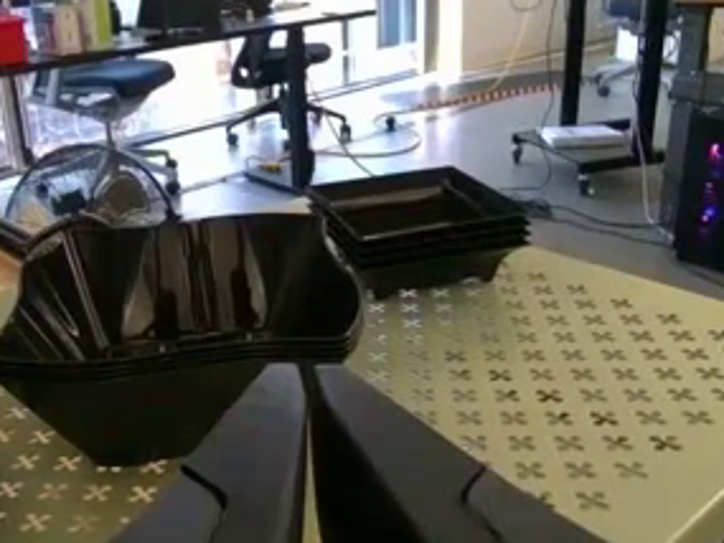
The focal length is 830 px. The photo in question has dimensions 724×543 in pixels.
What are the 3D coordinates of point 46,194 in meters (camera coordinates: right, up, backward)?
(-0.895, 0.220, -2.230)

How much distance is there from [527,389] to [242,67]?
139.45 inches

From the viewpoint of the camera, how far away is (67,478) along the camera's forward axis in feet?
0.618

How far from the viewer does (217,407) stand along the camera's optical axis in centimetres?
18.8

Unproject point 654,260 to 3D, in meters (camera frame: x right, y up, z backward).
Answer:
(0.963, 0.040, -2.946)

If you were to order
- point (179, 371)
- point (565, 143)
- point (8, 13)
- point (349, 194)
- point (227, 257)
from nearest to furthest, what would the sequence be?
point (179, 371) → point (227, 257) → point (349, 194) → point (8, 13) → point (565, 143)

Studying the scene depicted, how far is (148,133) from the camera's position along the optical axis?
12.870 feet

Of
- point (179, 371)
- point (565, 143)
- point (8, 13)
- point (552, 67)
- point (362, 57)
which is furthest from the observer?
point (552, 67)

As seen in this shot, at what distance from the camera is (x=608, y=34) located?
444.8cm

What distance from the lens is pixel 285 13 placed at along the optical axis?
323.0 centimetres

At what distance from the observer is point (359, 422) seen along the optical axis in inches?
3.38

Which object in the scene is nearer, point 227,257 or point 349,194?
point 227,257

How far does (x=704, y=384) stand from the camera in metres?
0.235

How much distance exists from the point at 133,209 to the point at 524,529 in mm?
2403

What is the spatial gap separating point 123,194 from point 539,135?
6.974 feet

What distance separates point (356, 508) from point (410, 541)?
0.015 metres

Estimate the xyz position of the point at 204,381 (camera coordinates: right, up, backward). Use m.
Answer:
(-0.036, -0.025, -0.182)

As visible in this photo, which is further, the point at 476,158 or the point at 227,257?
the point at 476,158

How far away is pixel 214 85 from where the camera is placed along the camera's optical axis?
404.7cm

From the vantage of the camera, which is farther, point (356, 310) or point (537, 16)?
point (537, 16)

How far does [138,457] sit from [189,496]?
13.4 cm

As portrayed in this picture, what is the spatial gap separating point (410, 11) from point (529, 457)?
5.264 metres

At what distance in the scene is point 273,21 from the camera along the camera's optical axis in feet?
9.783
